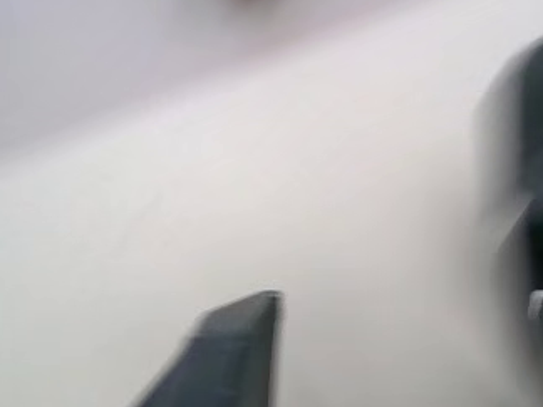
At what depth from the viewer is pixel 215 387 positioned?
0.234ft

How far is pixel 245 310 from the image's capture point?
0.09 meters

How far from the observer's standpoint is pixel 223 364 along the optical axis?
0.07 m

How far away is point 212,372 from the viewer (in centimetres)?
7.3
